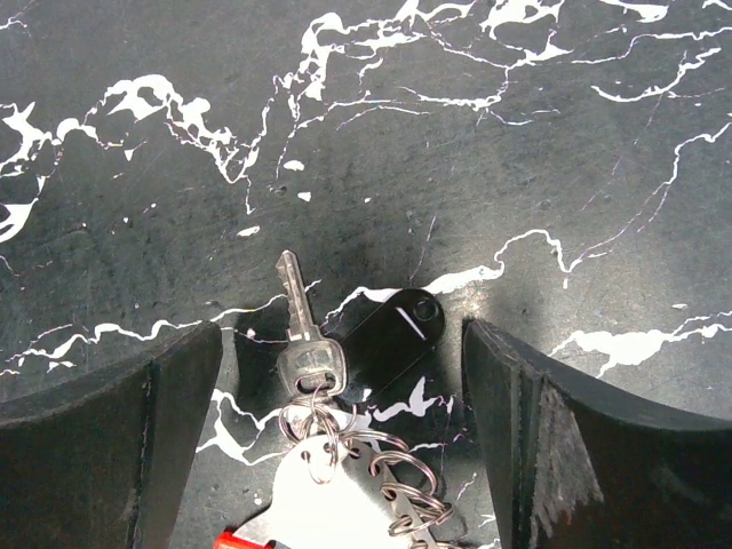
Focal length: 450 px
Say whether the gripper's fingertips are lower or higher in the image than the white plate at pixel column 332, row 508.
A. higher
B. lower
A
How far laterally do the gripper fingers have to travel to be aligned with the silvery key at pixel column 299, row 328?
16 mm to the left
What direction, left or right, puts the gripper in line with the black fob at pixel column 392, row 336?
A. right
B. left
A
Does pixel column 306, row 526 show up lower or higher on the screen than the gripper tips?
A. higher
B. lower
B
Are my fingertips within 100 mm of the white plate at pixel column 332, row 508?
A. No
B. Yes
B
